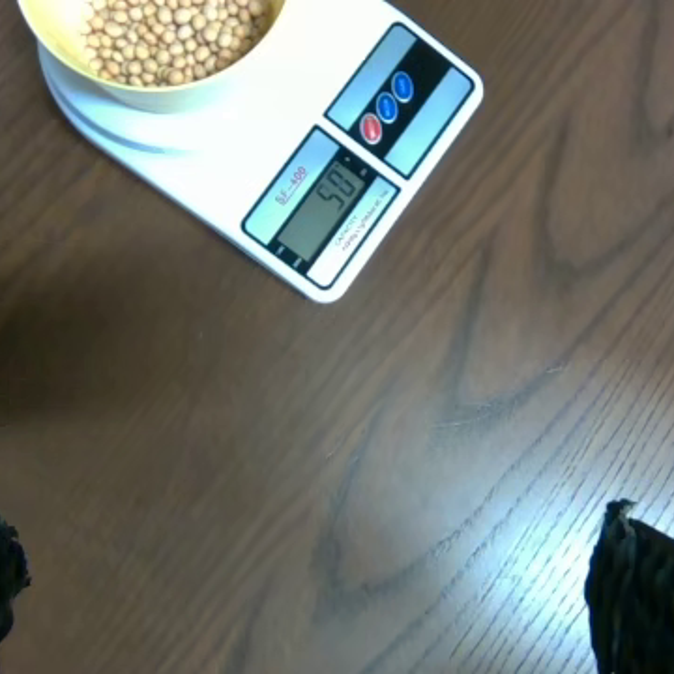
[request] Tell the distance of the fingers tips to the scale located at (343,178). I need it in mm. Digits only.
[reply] 247
